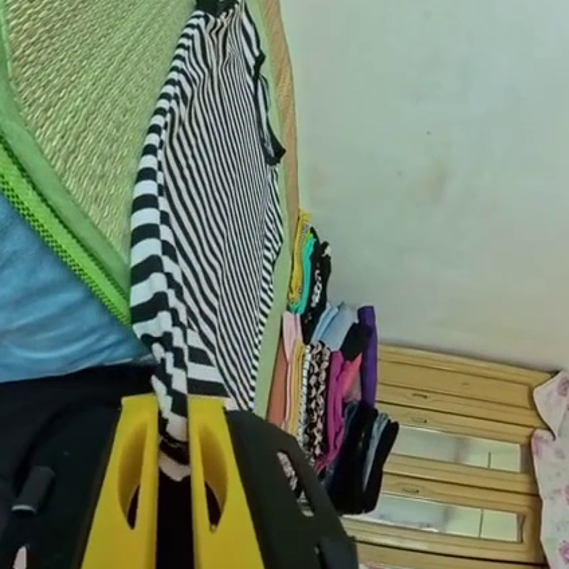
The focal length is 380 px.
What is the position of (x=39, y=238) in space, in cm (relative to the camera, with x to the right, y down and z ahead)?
(-9.4, -2.5, 13.2)

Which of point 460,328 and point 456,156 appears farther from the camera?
point 460,328

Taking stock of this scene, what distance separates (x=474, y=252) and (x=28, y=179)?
1.614 metres

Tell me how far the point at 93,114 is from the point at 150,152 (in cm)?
6.1

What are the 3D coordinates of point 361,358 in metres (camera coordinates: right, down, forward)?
(0.344, 0.308, 1.655)

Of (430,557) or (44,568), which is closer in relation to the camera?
(44,568)

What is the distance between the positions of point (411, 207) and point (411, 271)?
360 millimetres

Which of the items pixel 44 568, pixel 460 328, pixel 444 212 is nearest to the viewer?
pixel 44 568

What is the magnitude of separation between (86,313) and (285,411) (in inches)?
33.34

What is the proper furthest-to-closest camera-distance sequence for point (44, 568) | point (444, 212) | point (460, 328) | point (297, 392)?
point (460, 328)
point (444, 212)
point (297, 392)
point (44, 568)

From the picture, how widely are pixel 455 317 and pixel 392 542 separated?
114.2cm

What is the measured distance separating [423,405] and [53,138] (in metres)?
2.082

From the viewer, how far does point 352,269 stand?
66.96 inches

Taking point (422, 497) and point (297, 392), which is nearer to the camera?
point (297, 392)

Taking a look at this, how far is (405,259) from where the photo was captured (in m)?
1.599

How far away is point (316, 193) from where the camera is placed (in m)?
1.394

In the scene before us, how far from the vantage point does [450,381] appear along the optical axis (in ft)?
6.544

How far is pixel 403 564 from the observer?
4.879 feet

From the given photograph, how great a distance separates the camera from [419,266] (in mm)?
1620

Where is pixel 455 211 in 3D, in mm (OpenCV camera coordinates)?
(613, -288, 1348)

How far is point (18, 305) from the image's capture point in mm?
148

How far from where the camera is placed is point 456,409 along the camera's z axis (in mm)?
1898

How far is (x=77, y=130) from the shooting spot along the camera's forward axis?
0.148 meters
